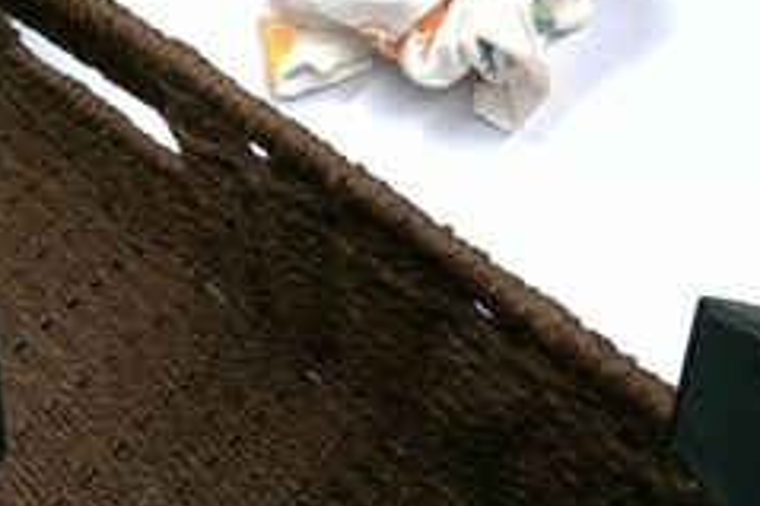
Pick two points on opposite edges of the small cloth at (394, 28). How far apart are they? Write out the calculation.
Real size ≈ 12.7 cm
Endpoints: (259, 28), (567, 28)
Apparent size = 567 − 259 = 308 px
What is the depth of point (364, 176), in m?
0.123
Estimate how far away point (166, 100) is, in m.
0.152
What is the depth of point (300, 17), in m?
0.274
